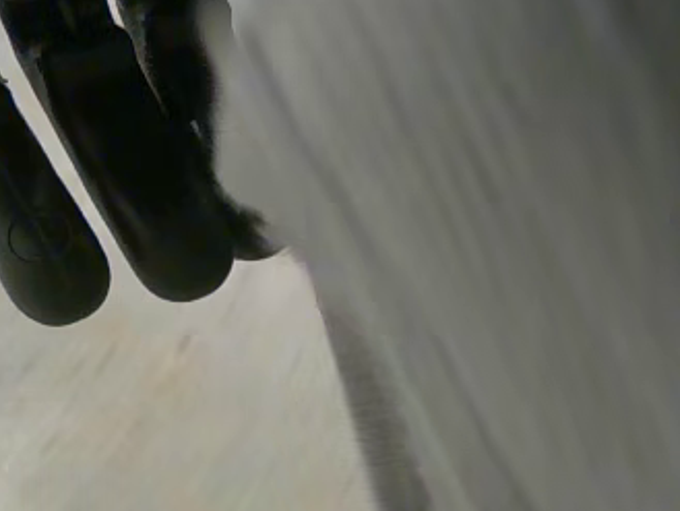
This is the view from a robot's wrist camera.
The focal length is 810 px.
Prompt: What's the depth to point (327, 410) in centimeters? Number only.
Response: 55.7

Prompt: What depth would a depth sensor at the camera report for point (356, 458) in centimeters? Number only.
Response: 53.7

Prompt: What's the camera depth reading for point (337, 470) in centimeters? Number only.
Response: 53.6

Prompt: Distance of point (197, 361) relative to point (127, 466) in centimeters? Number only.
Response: 9.0

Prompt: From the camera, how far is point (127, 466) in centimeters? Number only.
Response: 55.2

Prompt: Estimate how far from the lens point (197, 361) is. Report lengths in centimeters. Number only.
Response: 58.6

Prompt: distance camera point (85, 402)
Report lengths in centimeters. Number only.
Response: 57.9

